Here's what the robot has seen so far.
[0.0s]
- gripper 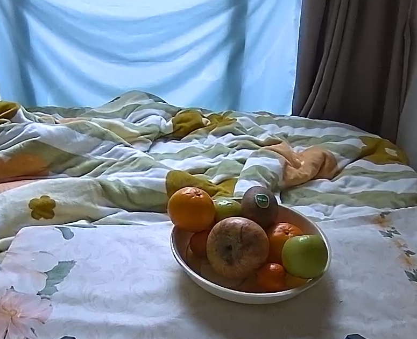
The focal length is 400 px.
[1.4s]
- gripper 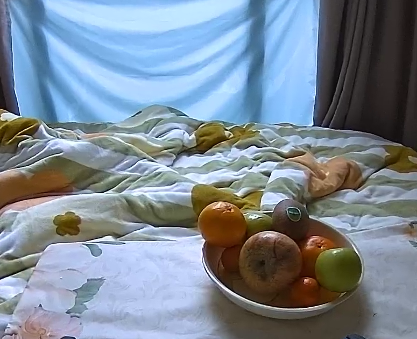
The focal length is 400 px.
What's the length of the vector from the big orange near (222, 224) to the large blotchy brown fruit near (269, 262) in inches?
3.1 in.

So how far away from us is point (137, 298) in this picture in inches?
17.6 in.

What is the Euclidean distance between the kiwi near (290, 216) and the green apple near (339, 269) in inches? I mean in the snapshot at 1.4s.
3.7 in.

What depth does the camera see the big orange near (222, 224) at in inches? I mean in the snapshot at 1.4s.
18.4 in.

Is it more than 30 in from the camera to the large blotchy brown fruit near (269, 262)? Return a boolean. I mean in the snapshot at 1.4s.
False

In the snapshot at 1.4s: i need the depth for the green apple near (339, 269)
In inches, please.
15.9 in.

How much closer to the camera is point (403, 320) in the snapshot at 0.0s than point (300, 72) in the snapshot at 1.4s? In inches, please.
50.3 in.

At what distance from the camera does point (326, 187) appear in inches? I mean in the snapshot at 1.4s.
41.3 in.

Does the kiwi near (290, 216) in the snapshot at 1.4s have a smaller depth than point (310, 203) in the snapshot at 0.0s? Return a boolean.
True

